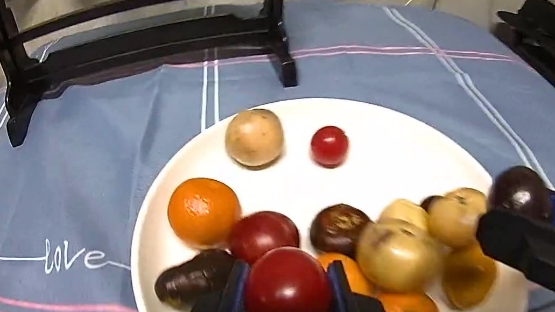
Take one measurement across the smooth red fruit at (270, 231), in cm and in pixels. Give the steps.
True size: about 3.9 cm
Endpoints: (229, 248), (293, 222)
Size in pixels = sqrt((293 - 229)^2 + (248 - 222)^2) = 69 px
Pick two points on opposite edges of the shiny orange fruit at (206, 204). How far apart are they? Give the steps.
True size: about 4.2 cm
Endpoints: (184, 241), (220, 182)
Size in pixels = sqrt((220 - 184)^2 + (241 - 182)^2) = 69 px
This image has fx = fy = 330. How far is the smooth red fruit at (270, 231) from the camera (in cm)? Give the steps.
Distance = focal length * true size / size in pixels = 330 * 3.9 / 69 = 18.7 cm
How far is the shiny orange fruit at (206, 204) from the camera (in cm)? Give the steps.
Distance = focal length * true size / size in pixels = 330 * 4.2 / 69 = 20.1 cm
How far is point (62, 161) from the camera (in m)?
0.263
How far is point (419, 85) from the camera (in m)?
0.350
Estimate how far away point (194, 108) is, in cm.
32.3
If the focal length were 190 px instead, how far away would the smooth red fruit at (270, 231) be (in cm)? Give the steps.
Distance = focal length * true size / size in pixels = 190 * 3.9 / 69 = 10.7 cm
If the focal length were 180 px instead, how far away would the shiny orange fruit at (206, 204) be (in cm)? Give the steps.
Distance = focal length * true size / size in pixels = 180 * 4.2 / 69 = 11.0 cm
